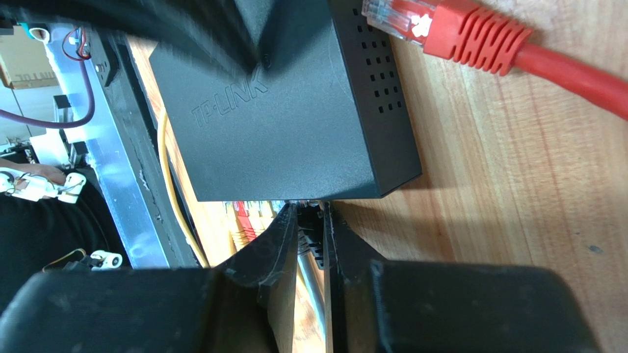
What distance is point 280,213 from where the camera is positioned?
13.1 centimetres

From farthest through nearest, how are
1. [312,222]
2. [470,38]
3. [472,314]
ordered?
[312,222] > [470,38] > [472,314]

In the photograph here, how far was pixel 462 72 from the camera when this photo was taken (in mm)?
91

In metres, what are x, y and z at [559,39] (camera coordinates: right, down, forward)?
(0.058, -0.032, 0.073)

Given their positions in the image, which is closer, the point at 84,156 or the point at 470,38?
the point at 470,38

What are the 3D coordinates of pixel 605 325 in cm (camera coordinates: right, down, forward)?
(7.9, 4.0, 8.4)

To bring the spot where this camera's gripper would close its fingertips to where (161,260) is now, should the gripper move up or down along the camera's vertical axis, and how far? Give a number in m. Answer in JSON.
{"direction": "down", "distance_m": 0.111}

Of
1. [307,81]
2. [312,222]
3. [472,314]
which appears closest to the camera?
[472,314]

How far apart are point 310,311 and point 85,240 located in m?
0.887

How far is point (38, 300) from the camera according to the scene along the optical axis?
0.032m

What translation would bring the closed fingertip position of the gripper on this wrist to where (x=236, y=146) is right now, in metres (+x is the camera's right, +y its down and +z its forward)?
(-0.034, -0.031, 0.001)

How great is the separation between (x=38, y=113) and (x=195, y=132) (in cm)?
437.5

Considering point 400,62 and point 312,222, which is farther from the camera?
point 312,222

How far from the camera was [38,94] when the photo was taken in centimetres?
324.2

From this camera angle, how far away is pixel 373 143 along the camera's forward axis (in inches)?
3.78

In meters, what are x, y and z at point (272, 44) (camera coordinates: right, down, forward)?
(-0.013, -0.046, 0.110)

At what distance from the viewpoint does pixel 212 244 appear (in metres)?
0.302

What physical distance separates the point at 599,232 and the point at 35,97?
4.394 metres

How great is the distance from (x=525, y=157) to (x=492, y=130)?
1.1 centimetres

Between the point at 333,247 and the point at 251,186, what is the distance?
0.234 ft

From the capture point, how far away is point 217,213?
266mm

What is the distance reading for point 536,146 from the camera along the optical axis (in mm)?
83

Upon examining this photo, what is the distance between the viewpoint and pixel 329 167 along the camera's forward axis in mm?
108

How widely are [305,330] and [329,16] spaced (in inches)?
7.62

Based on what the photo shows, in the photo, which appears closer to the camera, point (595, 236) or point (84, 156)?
point (595, 236)

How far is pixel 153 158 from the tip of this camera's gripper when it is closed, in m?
0.272

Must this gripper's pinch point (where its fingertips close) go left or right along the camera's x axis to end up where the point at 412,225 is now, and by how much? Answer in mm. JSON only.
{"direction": "right", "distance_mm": 40}
